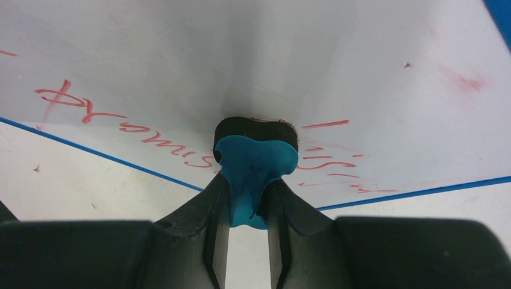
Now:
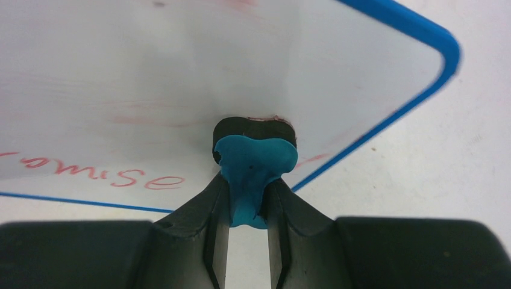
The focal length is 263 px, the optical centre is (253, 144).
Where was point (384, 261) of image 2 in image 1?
on the gripper
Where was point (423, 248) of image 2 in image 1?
on the gripper
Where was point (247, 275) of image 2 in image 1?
[245, 263]
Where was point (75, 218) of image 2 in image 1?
[109, 173]
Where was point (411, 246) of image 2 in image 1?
on the gripper
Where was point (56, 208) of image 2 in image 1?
[93, 159]
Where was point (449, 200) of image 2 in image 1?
hidden
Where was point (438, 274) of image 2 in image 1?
on the gripper
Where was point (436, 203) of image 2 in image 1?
hidden
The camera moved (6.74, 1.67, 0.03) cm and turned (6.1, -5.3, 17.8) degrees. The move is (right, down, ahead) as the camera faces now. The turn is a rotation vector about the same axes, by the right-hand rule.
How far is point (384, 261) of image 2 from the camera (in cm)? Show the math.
Match in image 1: it moves with the camera, so can't triangulate
Depth by eye ~ 3.1 cm
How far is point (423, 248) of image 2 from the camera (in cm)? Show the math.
Match in image 1: it moves with the camera, so can't triangulate
Depth by eye ~ 3.2 cm
